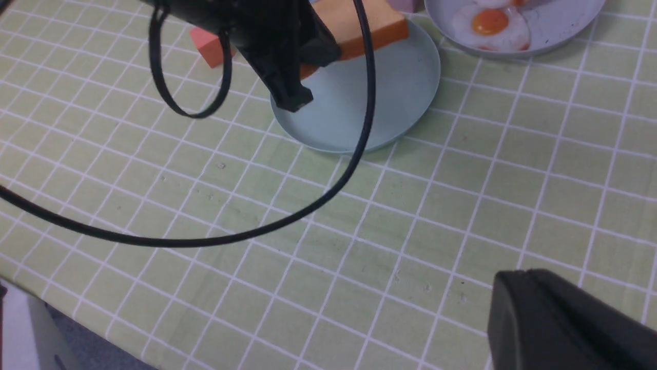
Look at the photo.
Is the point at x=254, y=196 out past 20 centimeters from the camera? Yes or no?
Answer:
Yes
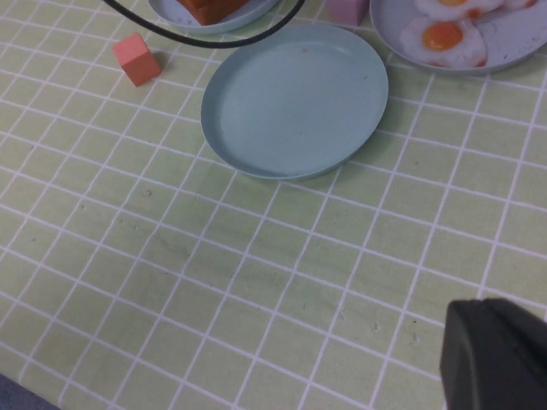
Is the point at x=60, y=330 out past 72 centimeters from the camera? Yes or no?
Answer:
No
